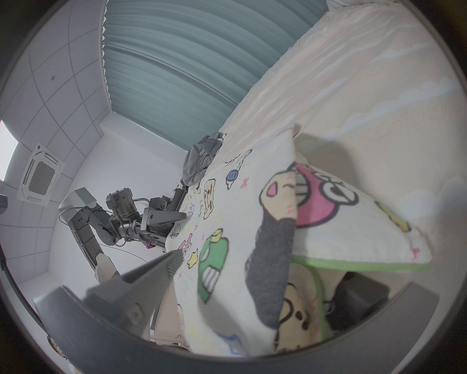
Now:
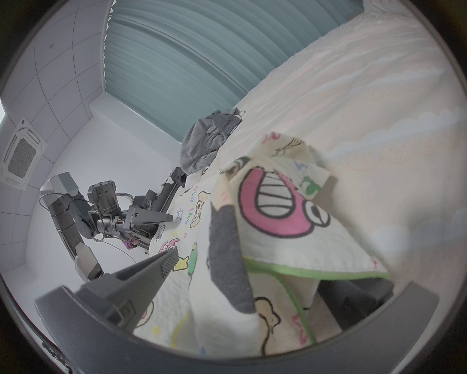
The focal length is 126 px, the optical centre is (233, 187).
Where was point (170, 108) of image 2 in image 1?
[174, 122]
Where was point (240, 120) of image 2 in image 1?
[221, 142]
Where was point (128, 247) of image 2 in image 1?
[148, 247]
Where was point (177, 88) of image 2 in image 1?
[177, 105]
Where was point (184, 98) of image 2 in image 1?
[185, 113]
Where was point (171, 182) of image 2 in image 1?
[182, 187]
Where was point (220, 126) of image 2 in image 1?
[208, 149]
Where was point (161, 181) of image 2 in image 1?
[173, 187]
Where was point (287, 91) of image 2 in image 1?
[238, 130]
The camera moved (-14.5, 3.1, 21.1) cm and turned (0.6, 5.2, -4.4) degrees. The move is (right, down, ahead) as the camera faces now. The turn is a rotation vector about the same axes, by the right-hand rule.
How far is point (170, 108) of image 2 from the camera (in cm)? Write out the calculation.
Match in image 1: (174, 122)
Lens distortion: too large to triangulate
Depth by eye: about 164.8 cm
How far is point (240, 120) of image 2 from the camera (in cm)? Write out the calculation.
Match in image 1: (221, 142)
Lens distortion: too large to triangulate
Depth by eye: about 49.5 cm
